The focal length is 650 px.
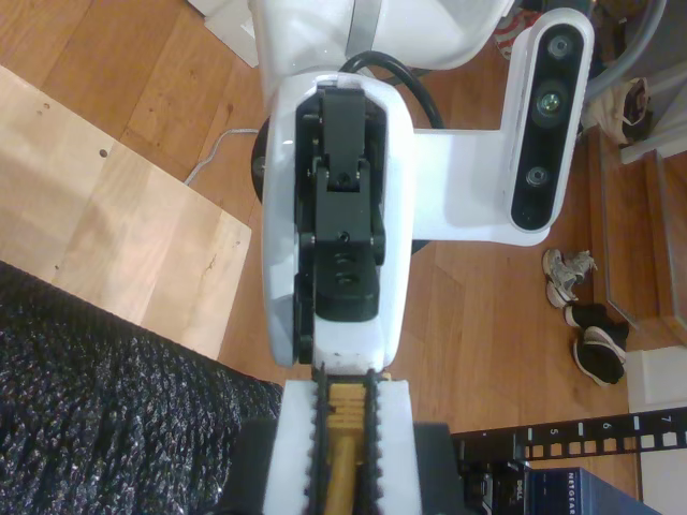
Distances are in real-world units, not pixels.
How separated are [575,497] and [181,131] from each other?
1.406 metres

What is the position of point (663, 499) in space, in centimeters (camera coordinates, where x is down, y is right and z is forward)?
(102.3, 130.6, 274.7)

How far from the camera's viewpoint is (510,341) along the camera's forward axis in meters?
2.472

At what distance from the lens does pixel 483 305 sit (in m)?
2.404

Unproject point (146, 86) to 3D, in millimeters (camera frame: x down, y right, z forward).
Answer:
(-416, -505, 1625)

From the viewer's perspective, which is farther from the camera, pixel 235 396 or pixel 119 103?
pixel 119 103

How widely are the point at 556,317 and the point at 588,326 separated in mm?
181

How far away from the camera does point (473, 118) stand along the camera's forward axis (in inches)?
108.49

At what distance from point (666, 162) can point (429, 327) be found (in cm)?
186.1

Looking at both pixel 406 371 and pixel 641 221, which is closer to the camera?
pixel 406 371

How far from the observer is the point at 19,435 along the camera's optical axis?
1.377 feet

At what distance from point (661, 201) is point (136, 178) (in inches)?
117.83

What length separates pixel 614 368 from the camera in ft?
9.407

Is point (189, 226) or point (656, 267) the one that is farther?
point (656, 267)

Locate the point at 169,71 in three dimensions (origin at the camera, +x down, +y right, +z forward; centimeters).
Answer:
(-47.1, -46.7, 168.8)

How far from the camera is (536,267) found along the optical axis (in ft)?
9.114

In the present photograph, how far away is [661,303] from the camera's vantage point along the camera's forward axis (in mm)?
2891

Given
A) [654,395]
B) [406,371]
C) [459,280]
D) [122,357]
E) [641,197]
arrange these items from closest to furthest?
1. [122,357]
2. [406,371]
3. [459,280]
4. [654,395]
5. [641,197]

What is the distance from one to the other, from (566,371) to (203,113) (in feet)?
6.050

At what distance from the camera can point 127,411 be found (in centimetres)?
47.5

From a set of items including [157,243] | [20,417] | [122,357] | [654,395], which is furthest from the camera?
[654,395]

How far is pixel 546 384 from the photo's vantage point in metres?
2.587

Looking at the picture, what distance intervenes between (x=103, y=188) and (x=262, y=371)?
105.2cm
